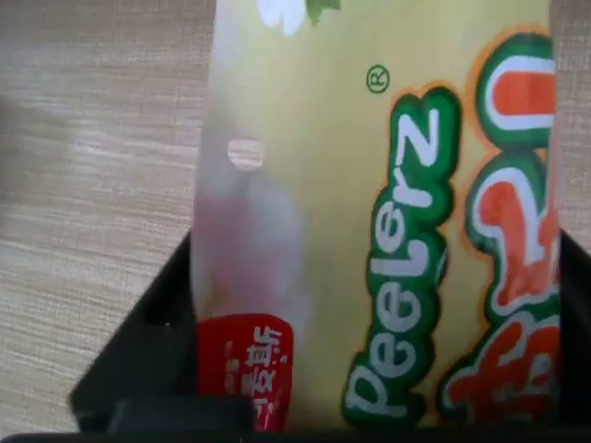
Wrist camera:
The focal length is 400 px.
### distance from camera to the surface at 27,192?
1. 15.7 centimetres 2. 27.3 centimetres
2

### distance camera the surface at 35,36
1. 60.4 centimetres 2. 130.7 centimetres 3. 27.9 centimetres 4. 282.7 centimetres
3

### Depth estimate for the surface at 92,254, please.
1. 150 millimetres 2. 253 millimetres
2

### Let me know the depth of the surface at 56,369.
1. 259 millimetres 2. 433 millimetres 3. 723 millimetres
1

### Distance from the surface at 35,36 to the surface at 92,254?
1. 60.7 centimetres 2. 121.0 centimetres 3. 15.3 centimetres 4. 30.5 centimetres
3

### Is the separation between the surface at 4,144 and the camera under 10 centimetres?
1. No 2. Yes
1

